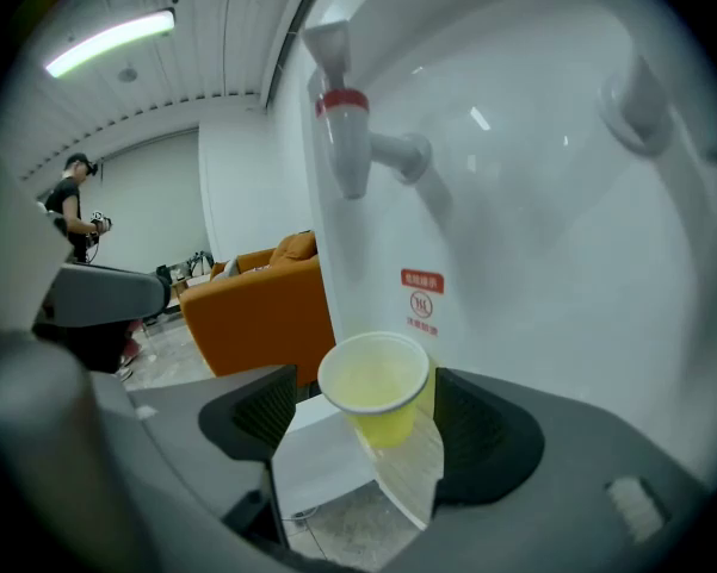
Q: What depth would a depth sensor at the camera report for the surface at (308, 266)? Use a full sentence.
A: The camera is separated from the surface at (308, 266) by 47.8 centimetres.
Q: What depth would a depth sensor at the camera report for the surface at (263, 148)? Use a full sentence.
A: The camera is separated from the surface at (263, 148) by 190.8 centimetres.
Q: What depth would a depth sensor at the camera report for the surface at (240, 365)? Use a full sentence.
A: The camera is separated from the surface at (240, 365) by 43.0 centimetres.
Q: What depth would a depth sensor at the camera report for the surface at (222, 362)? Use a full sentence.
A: The camera is separated from the surface at (222, 362) by 40.5 centimetres.
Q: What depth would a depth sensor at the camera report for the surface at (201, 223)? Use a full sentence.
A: The camera is separated from the surface at (201, 223) by 196.0 centimetres.
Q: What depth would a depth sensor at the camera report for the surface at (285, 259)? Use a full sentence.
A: The camera is separated from the surface at (285, 259) by 101.3 centimetres.
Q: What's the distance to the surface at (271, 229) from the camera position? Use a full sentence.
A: The camera is separated from the surface at (271, 229) by 219.6 centimetres.
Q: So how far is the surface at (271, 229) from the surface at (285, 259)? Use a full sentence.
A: Between the surface at (271, 229) and the surface at (285, 259), the distance is 150.5 centimetres.
